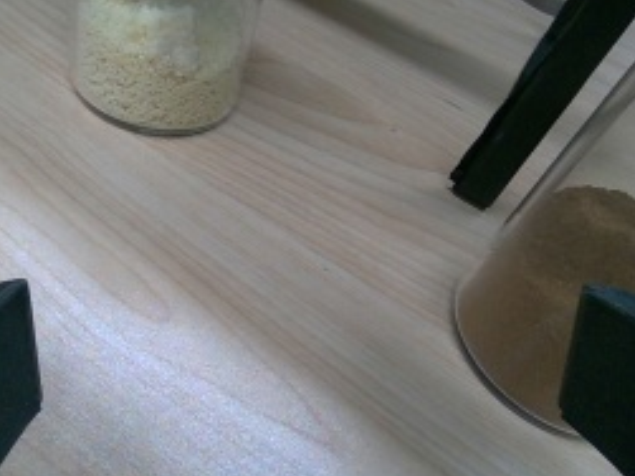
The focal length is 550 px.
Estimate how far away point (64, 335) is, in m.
0.126
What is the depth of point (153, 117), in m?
0.173
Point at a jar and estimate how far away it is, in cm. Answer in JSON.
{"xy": [163, 8], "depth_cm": 15.1}
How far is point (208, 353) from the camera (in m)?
0.131
